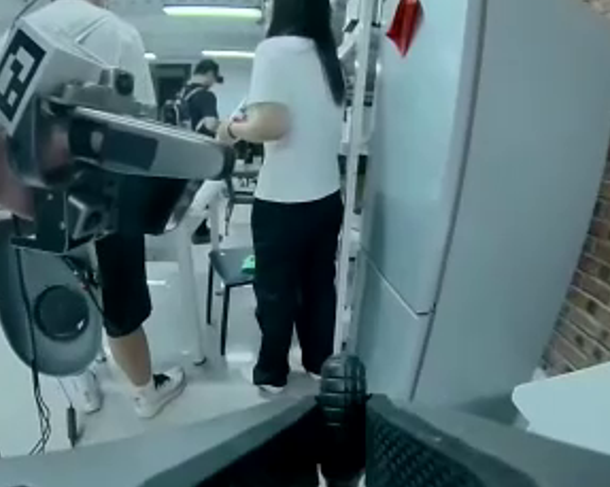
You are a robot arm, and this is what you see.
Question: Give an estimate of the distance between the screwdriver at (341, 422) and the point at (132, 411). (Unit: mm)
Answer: Approximately 1415 mm

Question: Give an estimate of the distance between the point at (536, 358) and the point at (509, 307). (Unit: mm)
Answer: Approximately 327 mm

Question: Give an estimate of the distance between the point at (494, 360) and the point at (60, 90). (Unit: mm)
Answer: Approximately 1099 mm

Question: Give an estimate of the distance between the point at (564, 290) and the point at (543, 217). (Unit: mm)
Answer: Approximately 303 mm

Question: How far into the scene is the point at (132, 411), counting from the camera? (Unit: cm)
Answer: Approximately 115.9 cm

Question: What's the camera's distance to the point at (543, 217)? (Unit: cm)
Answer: Approximately 68.6 cm

